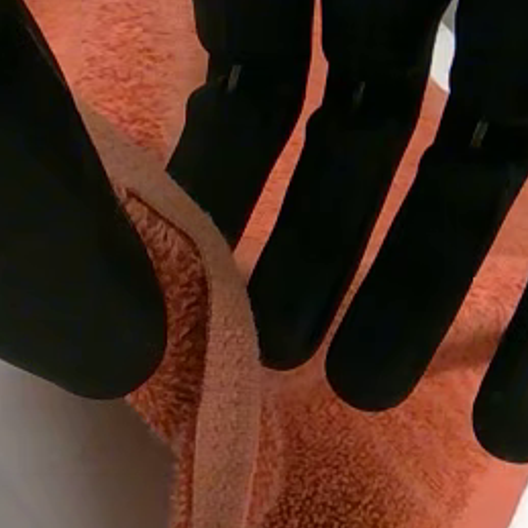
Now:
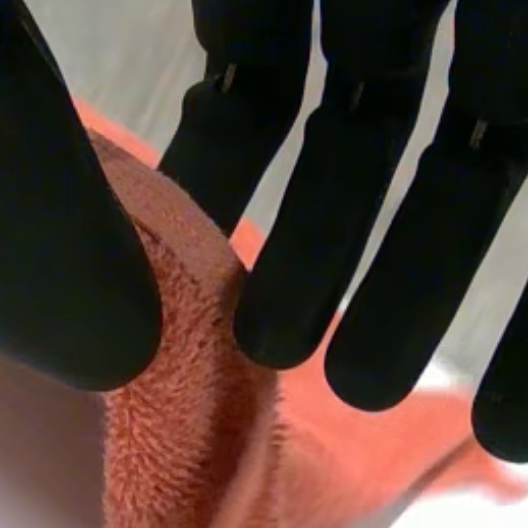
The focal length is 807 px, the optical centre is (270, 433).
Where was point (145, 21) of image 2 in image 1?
out of view
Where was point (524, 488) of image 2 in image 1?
out of view
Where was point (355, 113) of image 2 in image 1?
on the gripper
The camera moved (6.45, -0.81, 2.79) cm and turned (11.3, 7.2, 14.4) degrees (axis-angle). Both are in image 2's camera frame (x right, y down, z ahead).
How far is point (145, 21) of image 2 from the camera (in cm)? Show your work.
Match in image 1: out of view, so can't triangulate
Estimated depth ≈ 58.5 cm
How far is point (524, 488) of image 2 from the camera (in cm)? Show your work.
Match in image 1: out of view, so can't triangulate
Estimated depth ≈ 45.1 cm
